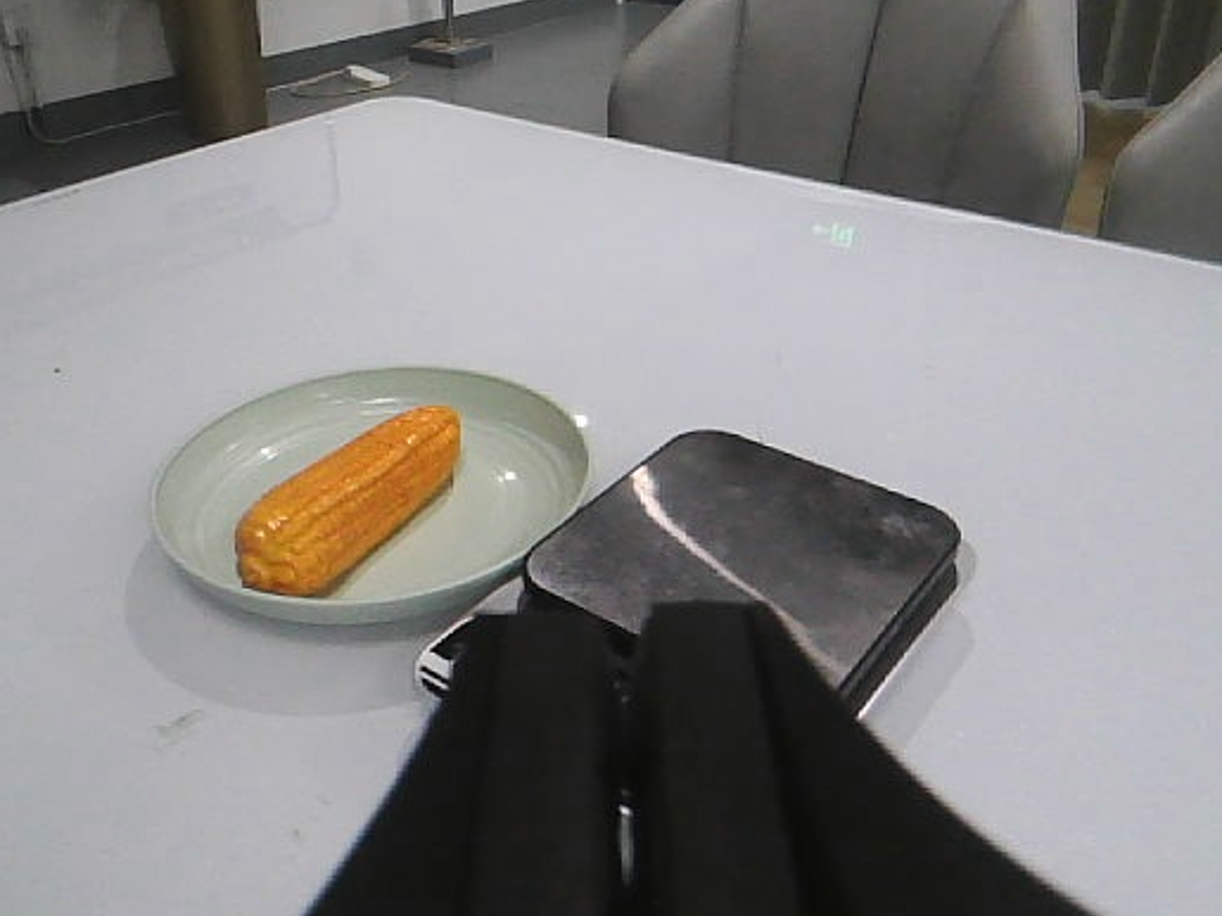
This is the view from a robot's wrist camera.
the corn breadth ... 4.5 centimeters.
